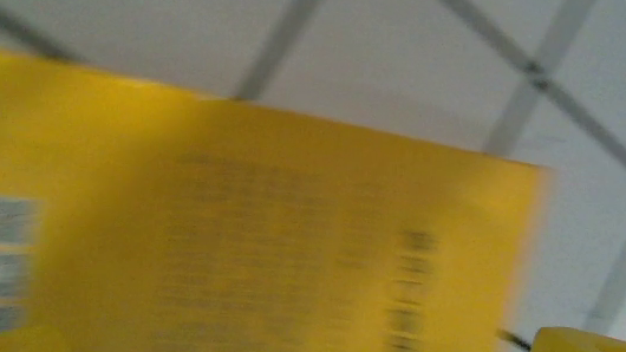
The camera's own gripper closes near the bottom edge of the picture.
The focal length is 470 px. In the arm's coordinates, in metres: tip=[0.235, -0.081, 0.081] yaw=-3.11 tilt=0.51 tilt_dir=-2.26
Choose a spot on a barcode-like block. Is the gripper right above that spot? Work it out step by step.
Barcode-like block: pixel (0, 266)
Going straight down, the gripper lands at: (235, 271)
Gap right in the image ≈ -0.066 m
Gap up in the image ≈ 0.007 m
Image right, in the arm's axes = (cos(yaw), sin(yaw)) = (cos(-3.11), sin(-3.11)) = (-1.000, -0.032)
Image up, in the arm's axes = (-sin(yaw), cos(yaw)) = (0.032, -1.000)
Move = gap right * image right + gap up * image up = -0.066 * (-1.000, -0.032) + 0.007 * (0.032, -1.000) = (0.066, -0.005) m
Goal = tip + move = (0.235, -0.081) + (0.066, -0.005) = (0.301, -0.086) m
Distance to move = sqrt(0.066^2 + (-0.005)^2) = 0.066 m
Lined up (within 0.02 m)? 0.066 >= 0.02, so no
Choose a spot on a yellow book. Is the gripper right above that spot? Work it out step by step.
Yellow book: pixel (236, 281)
Going straight down, the gripper lands at: (235, 271)
Gap right in the image ≈ 0.000 m
Gap up in the image ≈ -0.004 m
Image right, in the arm's axes = (cos(yaw), sin(yaw)) = (cos(-3.11), sin(-3.11)) = (-1.000, -0.032)
Image up, in the arm's axes = (-sin(yaw), cos(yaw)) = (0.032, -1.000)
Move = gap right * image right + gap up * image up = 0.000 * (-1.000, -0.032) + (-0.004) * (0.032, -1.000) = (0.000, 0.004) m
Goal = tip + move = (0.235, -0.081) + (0.000, 0.004) = (0.235, -0.077) m
Distance to move = sqrt(0.000^2 + 0.004^2) = 0.004 m
Lined up (within 0.02 m)? 0.004 < 0.02, so yes
